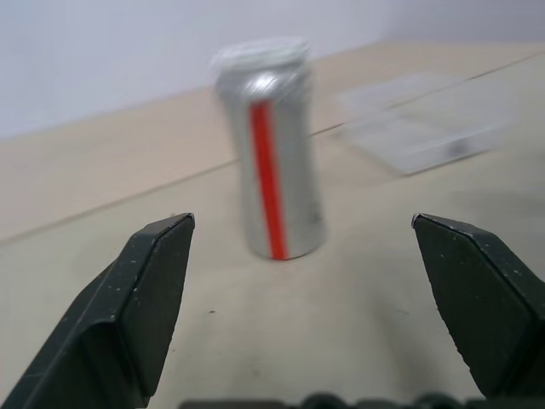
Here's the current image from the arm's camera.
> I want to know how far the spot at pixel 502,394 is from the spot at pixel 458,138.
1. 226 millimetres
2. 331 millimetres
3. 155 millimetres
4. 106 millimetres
1
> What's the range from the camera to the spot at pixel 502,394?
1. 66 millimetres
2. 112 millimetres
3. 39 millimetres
1
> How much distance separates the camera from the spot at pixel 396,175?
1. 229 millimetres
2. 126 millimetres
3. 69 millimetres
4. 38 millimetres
1
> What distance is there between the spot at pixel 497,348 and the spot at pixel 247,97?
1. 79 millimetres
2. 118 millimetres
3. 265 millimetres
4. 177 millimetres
2
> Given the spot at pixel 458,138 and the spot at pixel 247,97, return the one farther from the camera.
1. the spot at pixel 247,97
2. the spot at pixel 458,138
2
